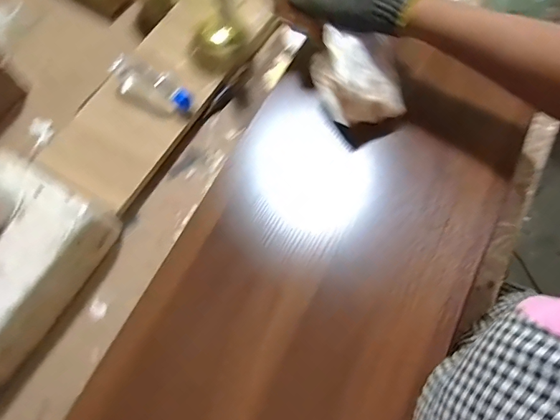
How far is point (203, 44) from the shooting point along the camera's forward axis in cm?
76.7

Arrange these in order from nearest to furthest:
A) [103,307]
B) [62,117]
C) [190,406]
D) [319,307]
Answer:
[190,406] < [319,307] < [103,307] < [62,117]

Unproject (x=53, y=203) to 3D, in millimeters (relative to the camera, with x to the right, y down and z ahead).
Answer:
(-309, -8, 595)

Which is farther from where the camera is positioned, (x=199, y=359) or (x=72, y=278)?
(x=72, y=278)

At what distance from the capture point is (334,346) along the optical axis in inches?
21.43

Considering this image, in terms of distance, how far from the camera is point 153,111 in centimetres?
72.2

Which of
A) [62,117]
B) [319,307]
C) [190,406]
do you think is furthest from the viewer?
[62,117]

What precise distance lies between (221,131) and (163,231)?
19.7cm

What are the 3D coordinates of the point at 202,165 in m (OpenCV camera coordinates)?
(-0.128, -0.075, 0.712)

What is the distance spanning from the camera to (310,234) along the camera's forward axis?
56.7 centimetres

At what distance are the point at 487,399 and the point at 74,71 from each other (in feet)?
2.622

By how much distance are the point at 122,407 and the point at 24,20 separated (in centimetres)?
76.4

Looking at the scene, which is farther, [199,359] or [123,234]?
[123,234]

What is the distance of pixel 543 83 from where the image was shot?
1.324 feet

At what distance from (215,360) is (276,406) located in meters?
0.094

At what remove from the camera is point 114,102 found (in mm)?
750

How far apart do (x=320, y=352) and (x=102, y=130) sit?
519 mm

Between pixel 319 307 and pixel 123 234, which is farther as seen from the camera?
pixel 123 234

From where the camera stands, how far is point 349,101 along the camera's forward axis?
49.5 centimetres

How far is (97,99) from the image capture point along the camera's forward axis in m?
0.760

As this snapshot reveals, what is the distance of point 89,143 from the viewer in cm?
73.3

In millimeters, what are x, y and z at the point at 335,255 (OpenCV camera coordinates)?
(75, 61, 557)

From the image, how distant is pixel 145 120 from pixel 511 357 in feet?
2.123
